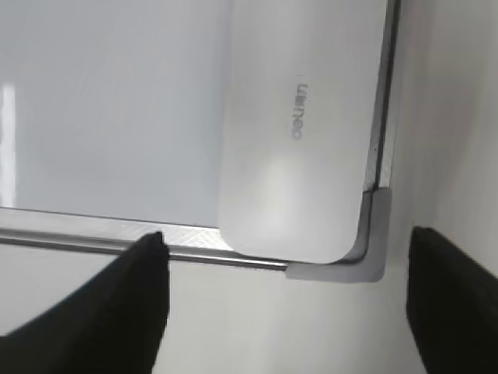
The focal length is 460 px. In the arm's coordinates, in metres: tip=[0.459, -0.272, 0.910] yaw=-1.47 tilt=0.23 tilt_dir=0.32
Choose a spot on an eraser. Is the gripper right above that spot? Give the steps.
Eraser: at (303, 111)
Going straight down, the gripper lands at: (292, 178)
Offset right in the picture ~ 0.004 m
Offset up in the picture ~ 0.031 m
Picture right, in the arm's axes = (cos(yaw), sin(yaw)) = (cos(-1.47), sin(-1.47)) = (0.101, -0.995)
Picture up, in the arm's axes = (-sin(yaw), cos(yaw)) = (0.995, 0.101)
Move = offset right * picture right + offset up * picture up = 0.004 * (0.101, -0.995) + 0.031 * (0.995, 0.101) = (0.031, -0.001) m
Goal = tip + move = (0.459, -0.272) + (0.031, -0.001) = (0.490, -0.273) m
Length of the move = sqrt(0.031**2 + (-0.001)**2) = 0.031 m
Lined up (within 0.02 m)? 0.031 >= 0.02, so no
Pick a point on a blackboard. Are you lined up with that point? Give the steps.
Blackboard: at (100, 79)
Going straight down, the gripper lands at: (292, 178)
Offset right in the picture ~ -0.095 m
Offset up in the picture ~ 0.045 m
Picture right, in the arm's axes = (cos(yaw), sin(yaw)) = (cos(-1.47), sin(-1.47)) = (0.101, -0.995)
Picture up, in the arm's axes = (-sin(yaw), cos(yaw)) = (0.995, 0.101)
Move = offset right * picture right + offset up * picture up = -0.095 * (0.101, -0.995) + 0.045 * (0.995, 0.101) = (0.035, 0.099) m
Goal = tip + move = (0.459, -0.272) + (0.035, 0.099) = (0.494, -0.173) m
Length of the move = sqrt(0.035**2 + 0.099**2) = 0.105 m
Lined up (within 0.02 m)? 0.105 >= 0.02, so no
